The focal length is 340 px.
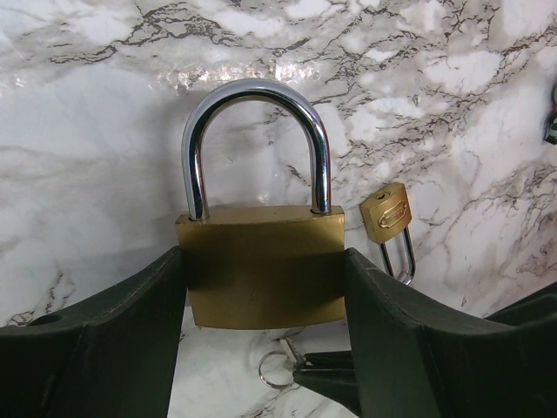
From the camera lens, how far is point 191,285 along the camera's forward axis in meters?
0.14

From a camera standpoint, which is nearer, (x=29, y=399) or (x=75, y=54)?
(x=29, y=399)

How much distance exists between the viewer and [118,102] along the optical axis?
126 millimetres

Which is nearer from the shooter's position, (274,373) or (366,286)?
(366,286)

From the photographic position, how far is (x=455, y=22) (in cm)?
20.2

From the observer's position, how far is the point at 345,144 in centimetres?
18.3

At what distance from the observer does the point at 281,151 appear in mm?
165

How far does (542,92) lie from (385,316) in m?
0.28

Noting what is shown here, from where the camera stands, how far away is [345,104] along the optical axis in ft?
0.58

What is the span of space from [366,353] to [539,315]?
0.08 meters

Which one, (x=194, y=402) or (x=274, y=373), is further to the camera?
(x=274, y=373)

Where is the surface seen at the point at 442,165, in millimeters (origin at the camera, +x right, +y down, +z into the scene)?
(109, -32, 229)

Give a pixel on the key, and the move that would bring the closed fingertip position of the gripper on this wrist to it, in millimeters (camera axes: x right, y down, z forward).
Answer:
(291, 351), offset (12, 61, 47)

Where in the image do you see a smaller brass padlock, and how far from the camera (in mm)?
[389,222], 198 mm

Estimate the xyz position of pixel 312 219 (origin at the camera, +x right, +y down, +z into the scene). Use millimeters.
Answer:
(12, 3, 130)

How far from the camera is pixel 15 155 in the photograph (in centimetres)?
11.5

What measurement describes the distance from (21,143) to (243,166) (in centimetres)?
8.3

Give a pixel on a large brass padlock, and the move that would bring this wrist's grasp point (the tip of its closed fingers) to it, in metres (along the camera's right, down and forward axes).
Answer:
(262, 271), offset (-0.001, 0.004, -0.014)

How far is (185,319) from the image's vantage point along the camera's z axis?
162 millimetres

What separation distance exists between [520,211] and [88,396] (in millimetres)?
342
